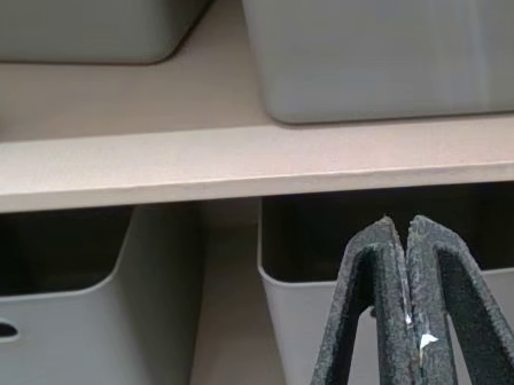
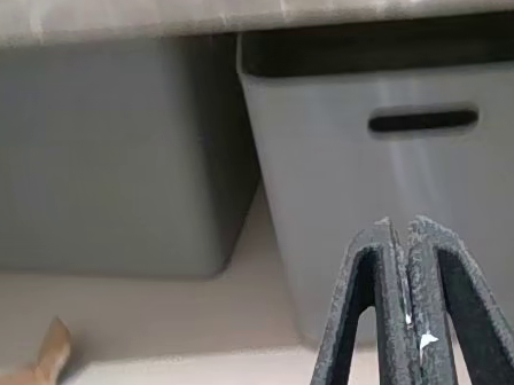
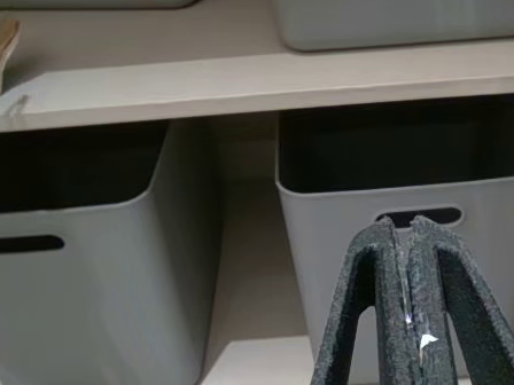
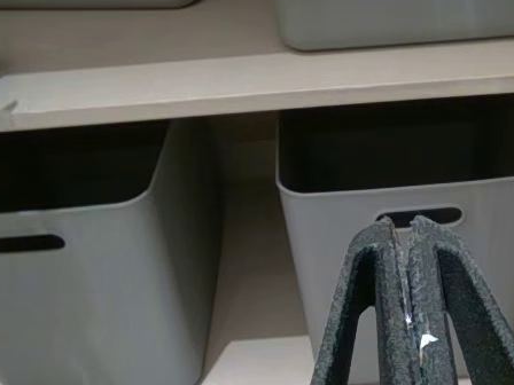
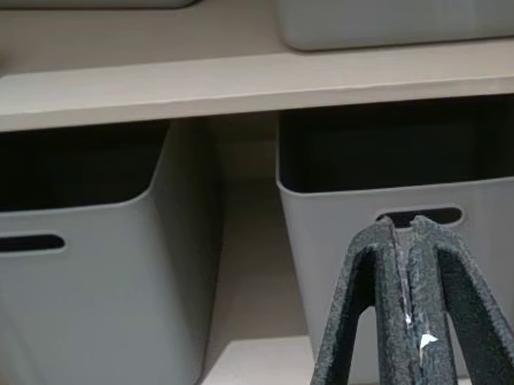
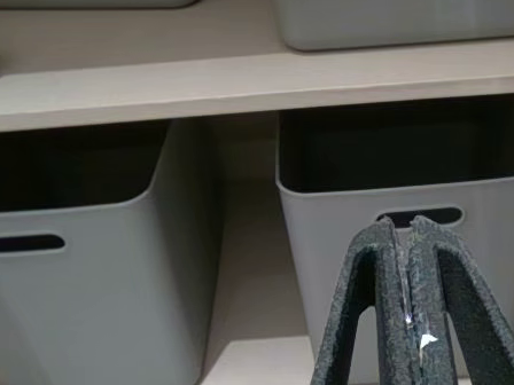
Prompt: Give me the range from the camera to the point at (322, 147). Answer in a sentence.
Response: From where the picture was taken, the point at (322, 147) is about 39.7 inches away.

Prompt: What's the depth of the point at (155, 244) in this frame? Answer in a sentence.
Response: The range from the camera to the point at (155, 244) is 28.8 inches.

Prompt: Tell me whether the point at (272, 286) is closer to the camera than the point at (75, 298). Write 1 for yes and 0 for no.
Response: 0

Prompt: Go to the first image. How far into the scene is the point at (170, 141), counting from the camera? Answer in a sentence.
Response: The estimated depth of the point at (170, 141) from the camera is 22.2 inches.

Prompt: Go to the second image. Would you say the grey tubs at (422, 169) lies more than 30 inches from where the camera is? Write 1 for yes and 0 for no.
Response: 0

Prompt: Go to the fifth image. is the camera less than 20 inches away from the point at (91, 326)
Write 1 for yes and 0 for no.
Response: 0

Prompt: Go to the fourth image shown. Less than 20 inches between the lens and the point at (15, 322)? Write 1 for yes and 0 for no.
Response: 0

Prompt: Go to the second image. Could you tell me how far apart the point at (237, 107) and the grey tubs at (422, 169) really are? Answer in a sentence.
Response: The grey tubs at (422, 169) lie at a distance from the point at (237, 107) of about 11.5 inches.

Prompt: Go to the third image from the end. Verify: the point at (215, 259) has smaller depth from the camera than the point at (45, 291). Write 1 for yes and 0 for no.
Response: 0

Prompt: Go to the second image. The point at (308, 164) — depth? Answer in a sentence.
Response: The estimated depth of the point at (308, 164) from the camera is 21.9 inches.

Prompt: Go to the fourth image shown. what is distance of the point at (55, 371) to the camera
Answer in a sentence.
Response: The estimated depth of the point at (55, 371) from the camera is 33.3 inches.

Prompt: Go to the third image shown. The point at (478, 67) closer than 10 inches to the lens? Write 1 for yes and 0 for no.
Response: 0

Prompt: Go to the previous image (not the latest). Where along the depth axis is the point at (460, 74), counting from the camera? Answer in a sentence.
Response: The picture puts the point at (460, 74) at a depth of 23.3 inches.

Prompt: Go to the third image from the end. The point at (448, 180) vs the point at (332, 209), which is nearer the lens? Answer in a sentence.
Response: Comparing the point at (448, 180) and the point at (332, 209), the smaller distance from the camera belongs to the point at (332, 209).

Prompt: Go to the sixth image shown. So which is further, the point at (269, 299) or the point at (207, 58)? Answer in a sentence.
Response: Between the point at (269, 299) and the point at (207, 58), the more distant from the lens is the point at (269, 299).

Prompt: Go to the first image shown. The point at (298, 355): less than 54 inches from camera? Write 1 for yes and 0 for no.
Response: 1

